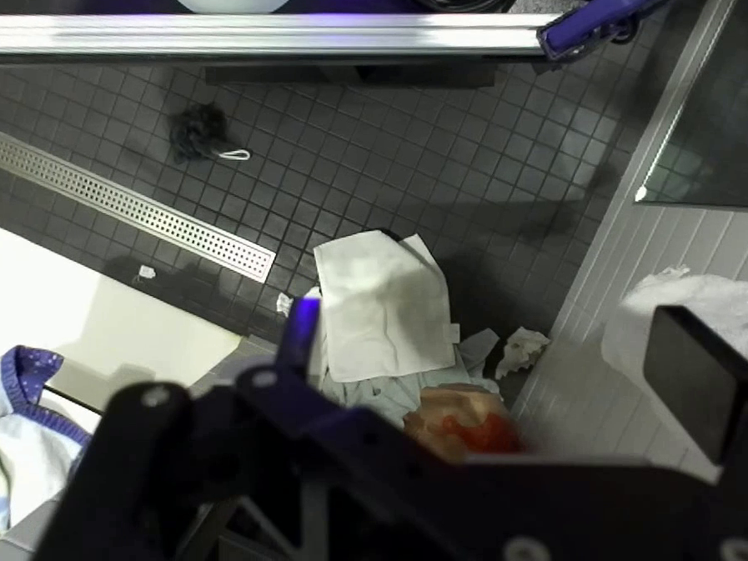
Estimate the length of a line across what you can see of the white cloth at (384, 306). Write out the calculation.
Actual size ≈ 30.5 cm
Edge pixels: (376, 231), (392, 375)
Size in pixels = √((392 - 376)² + (375 - 231)²) = 145 px
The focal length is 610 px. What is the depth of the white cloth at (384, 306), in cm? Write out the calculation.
Depth = focal length · actual size / size in pixels = 610 · 30.5 / 145 = 128.3 cm
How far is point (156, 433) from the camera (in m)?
0.097
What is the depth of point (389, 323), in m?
1.288
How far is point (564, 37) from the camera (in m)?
0.427
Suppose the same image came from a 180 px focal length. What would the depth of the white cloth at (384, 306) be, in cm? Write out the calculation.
Depth = focal length · actual size / size in pixels = 180 · 30.5 / 145 = 37.9 cm
